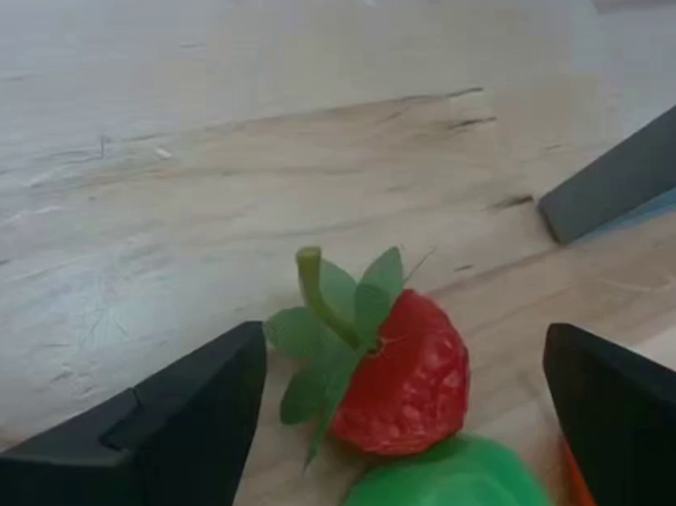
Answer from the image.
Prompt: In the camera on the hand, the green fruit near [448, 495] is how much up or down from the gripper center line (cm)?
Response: down 1.9

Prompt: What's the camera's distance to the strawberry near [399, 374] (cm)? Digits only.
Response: 9.3

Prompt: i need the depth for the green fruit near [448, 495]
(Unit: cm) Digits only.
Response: 9.6

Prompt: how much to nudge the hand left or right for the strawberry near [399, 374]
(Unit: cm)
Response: left 0.4

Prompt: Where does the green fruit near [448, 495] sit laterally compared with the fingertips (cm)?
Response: right 0.5

